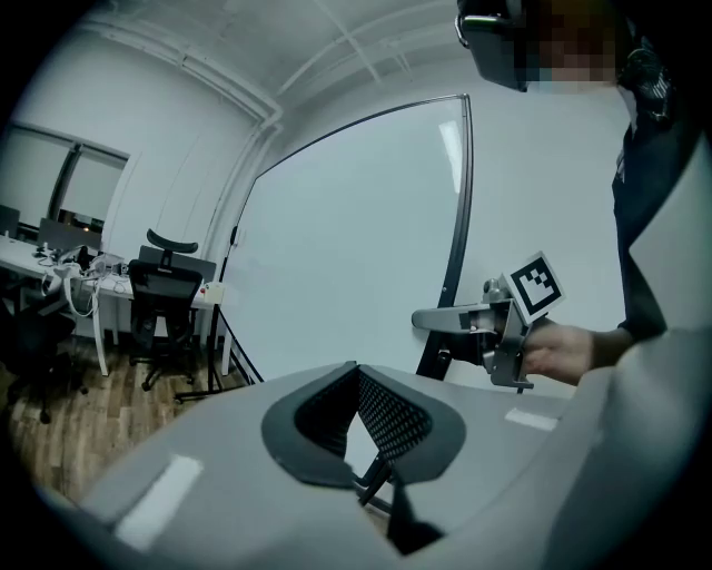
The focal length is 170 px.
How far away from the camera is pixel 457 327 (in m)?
0.186

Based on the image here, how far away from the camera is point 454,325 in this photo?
18.9cm

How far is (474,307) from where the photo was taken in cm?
17.9

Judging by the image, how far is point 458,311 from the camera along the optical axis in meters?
0.189

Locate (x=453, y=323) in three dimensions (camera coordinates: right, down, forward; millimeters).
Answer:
(123, 53, 191)

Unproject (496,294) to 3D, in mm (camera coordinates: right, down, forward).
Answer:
(184, 16, 181)

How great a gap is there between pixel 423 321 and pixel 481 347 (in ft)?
0.302

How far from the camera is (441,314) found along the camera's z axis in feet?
0.673

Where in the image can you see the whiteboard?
(356, 246)

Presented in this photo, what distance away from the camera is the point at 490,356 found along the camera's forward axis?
0.541 ft

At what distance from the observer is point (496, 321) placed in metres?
0.164

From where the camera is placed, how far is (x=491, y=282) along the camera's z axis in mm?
204

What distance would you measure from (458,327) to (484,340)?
0.050m
